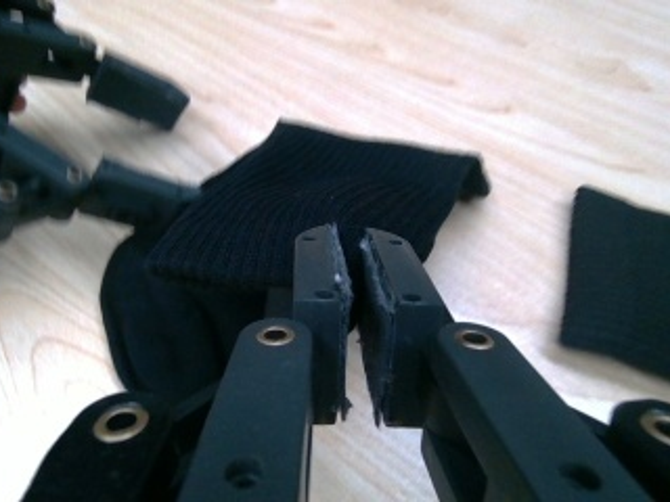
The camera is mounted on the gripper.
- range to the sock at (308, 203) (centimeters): 17
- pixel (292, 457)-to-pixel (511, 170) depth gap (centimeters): 16
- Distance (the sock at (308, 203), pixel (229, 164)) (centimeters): 6
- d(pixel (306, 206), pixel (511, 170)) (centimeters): 10
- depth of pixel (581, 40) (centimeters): 27
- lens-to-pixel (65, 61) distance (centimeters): 18
